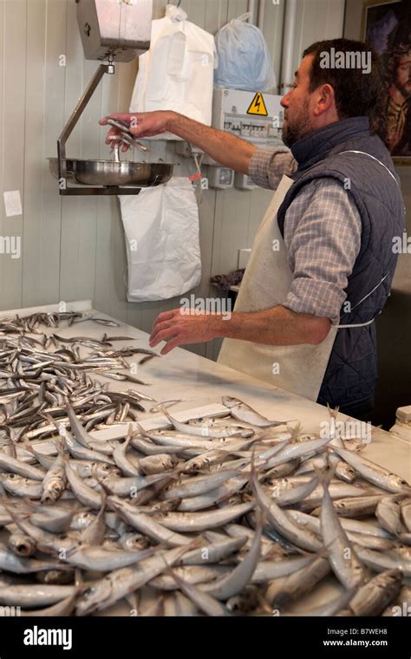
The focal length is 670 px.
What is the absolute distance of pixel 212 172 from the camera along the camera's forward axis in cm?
409

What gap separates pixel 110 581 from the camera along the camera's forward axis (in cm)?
127

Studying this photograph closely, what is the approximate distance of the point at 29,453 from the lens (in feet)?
6.00

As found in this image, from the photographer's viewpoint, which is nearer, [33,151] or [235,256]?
[33,151]

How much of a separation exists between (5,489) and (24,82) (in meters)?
2.43

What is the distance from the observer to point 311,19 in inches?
174

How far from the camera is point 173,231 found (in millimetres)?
3922

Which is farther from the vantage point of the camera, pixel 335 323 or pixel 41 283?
pixel 41 283

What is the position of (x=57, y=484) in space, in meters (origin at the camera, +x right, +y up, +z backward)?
(-0.35, -0.37, -1.60)

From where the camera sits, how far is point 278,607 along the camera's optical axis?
49.8 inches

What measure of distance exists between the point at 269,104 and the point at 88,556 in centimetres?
328

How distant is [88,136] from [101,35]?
77cm

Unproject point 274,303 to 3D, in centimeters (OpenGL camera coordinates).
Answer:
(28, 11, -276)

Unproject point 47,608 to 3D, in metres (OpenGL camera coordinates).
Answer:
(-0.29, -0.51, -1.24)

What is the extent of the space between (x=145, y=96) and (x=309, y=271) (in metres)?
1.73

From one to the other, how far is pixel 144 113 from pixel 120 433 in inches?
69.8

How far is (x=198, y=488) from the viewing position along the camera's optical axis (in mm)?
1576

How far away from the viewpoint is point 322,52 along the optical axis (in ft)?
8.47

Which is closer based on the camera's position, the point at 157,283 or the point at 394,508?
the point at 394,508

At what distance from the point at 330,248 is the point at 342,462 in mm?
782

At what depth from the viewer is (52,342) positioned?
3.03 m

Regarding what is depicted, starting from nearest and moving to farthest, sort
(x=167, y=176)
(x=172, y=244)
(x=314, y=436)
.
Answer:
(x=314, y=436) < (x=167, y=176) < (x=172, y=244)

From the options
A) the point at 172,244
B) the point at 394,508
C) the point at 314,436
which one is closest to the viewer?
the point at 394,508
